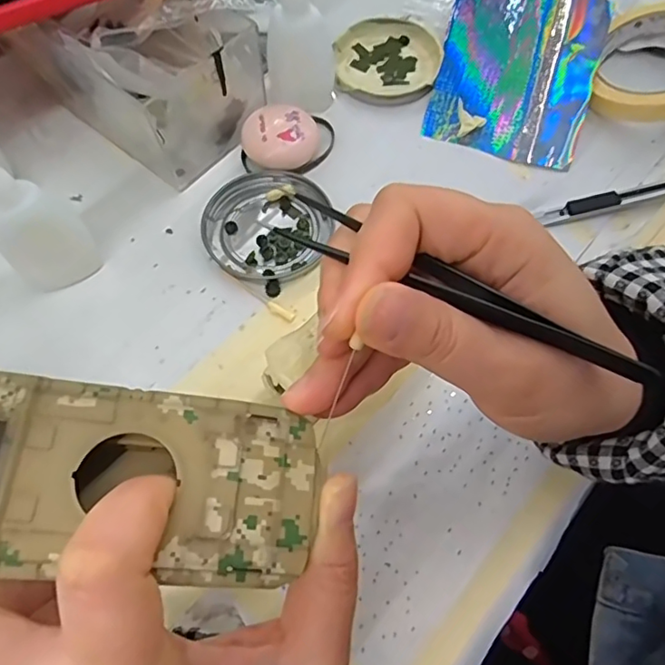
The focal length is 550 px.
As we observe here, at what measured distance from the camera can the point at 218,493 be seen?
0.495ft

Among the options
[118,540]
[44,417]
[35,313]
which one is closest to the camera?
[118,540]

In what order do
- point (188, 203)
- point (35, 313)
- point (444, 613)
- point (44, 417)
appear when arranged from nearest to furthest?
1. point (44, 417)
2. point (444, 613)
3. point (35, 313)
4. point (188, 203)

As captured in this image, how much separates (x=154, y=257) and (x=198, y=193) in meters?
0.052

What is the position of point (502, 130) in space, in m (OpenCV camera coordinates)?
(0.116, -0.137, 0.372)

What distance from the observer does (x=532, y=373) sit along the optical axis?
161mm

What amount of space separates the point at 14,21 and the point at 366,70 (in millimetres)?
223

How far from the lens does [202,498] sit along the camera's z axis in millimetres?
150

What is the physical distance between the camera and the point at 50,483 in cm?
14.4

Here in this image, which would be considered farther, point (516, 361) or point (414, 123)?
point (414, 123)

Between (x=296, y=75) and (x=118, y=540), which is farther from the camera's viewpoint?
(x=296, y=75)

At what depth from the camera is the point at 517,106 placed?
1.216ft

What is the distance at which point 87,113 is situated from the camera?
1.293ft

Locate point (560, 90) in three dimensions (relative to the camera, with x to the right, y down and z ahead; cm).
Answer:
(15.4, -16.3, 36.9)

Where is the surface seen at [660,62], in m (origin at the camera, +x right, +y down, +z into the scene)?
(0.249, -0.204, 0.409)

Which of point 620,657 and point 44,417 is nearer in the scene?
point 44,417

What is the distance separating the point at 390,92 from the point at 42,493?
13.70 inches

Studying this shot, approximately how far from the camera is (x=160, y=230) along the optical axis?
35.1 centimetres

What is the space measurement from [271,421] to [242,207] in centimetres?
22.2

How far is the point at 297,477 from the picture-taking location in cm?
16.1

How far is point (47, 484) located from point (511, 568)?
21.6 cm

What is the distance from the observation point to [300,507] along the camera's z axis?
0.158m

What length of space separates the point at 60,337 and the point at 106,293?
3.6 centimetres
